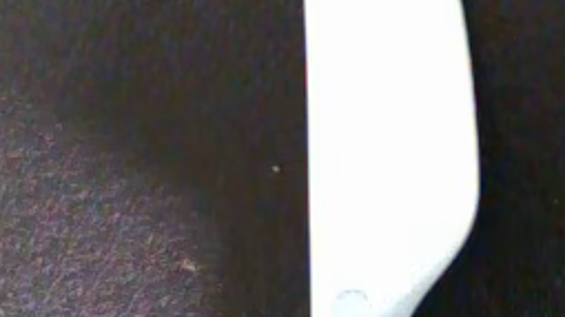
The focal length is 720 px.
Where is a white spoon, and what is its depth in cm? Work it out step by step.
Pixel: (379, 85)
Edges: (308, 195), (476, 192)
Size in the image = √((476 − 308)² + (195 − 192)²) = 168 px
Actual size ≈ 2.2 cm
Depth = focal length × actual size ÷ size in the image = 720 × 2.2 ÷ 168 = 9.4 cm
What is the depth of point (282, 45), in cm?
9.7
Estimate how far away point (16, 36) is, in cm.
10.9
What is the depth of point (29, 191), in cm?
11.0
